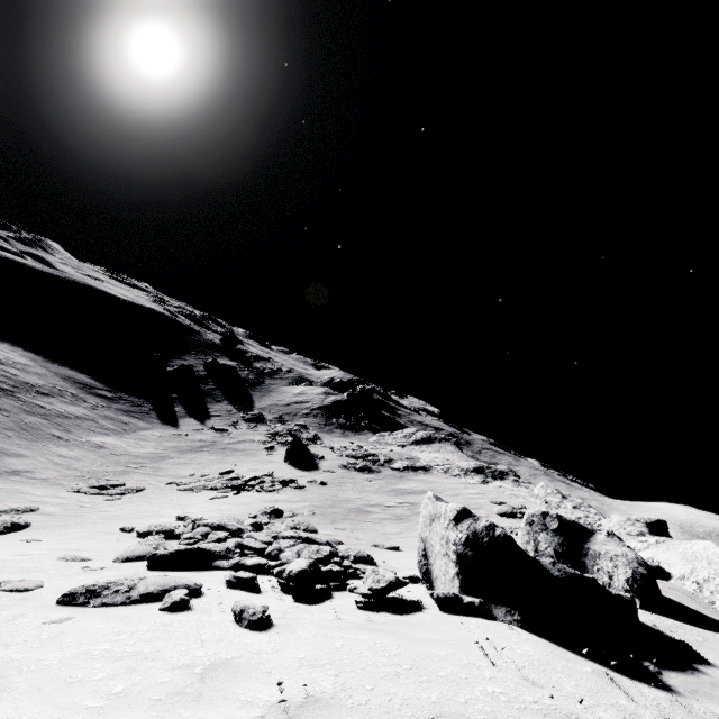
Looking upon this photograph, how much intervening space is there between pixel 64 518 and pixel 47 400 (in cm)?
2243

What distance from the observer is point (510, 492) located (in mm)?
24969

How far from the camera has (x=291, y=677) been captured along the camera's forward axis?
12.1 ft

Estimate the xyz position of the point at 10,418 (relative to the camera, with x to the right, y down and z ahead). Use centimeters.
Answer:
(-2514, 425, 2591)

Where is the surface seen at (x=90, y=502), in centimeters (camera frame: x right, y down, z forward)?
(-1358, 723, 1814)

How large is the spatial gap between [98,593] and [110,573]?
2344mm

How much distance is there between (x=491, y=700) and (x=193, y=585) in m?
5.19

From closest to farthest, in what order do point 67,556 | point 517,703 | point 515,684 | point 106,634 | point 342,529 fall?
point 517,703
point 515,684
point 106,634
point 67,556
point 342,529

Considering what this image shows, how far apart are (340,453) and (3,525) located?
22897mm

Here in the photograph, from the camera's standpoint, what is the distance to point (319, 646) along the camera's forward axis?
4465 mm

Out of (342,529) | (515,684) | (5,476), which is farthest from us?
(5,476)

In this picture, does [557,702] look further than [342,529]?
No

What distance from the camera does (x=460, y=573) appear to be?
6.52m

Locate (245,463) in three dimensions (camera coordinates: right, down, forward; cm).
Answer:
(-928, 846, 2927)

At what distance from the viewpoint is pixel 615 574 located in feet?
27.1

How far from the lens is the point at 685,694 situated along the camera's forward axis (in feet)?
14.7

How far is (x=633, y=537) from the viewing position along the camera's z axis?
16.3m

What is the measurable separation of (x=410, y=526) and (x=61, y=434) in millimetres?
27366

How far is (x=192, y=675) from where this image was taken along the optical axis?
145 inches

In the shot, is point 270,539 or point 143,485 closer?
point 270,539

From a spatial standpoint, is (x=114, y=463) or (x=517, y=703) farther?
(x=114, y=463)

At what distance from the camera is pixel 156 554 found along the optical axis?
27.6ft

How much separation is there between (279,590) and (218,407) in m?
41.8
